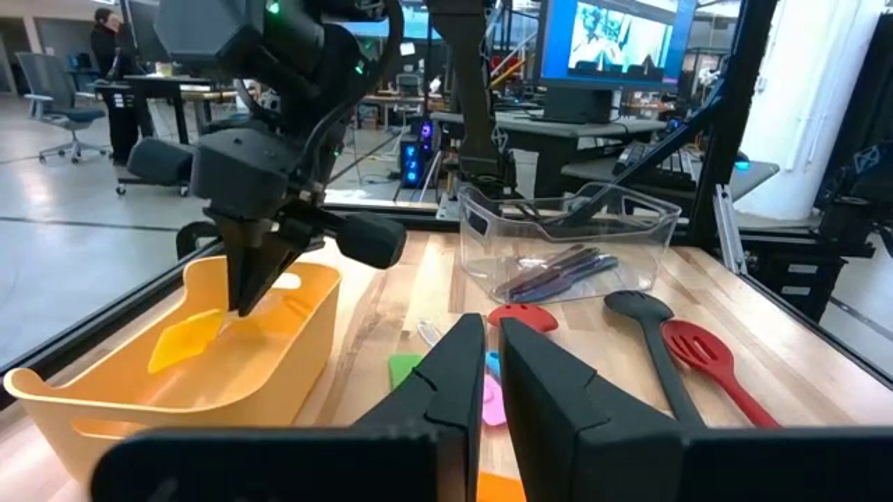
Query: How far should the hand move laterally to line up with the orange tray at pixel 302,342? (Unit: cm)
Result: Best guess: 11.4 cm left.
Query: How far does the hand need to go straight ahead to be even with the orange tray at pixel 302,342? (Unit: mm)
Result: The orange tray at pixel 302,342 is 178 mm ahead.
